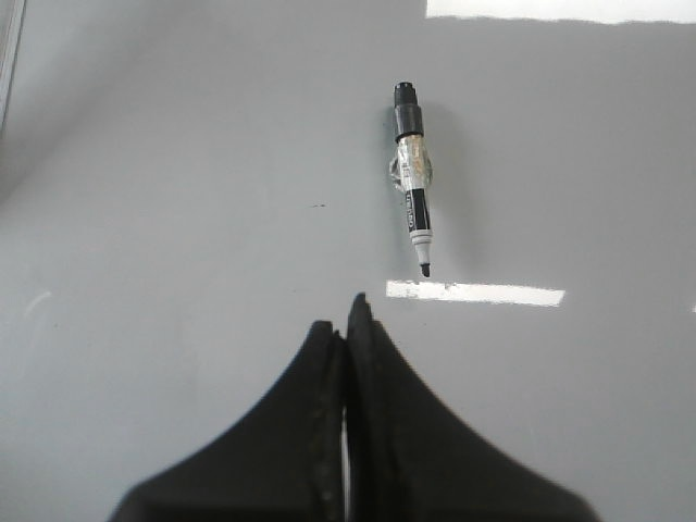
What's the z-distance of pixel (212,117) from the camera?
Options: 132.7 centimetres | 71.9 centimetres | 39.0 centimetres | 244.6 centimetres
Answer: 39.0 centimetres
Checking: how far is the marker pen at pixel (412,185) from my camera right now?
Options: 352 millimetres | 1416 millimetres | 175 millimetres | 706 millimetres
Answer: 352 millimetres
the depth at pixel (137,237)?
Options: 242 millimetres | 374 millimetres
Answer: 374 millimetres
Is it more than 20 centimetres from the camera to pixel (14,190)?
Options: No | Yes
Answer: Yes
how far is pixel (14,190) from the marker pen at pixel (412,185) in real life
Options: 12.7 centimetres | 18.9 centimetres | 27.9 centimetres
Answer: 27.9 centimetres
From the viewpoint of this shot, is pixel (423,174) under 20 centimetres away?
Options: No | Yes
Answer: No
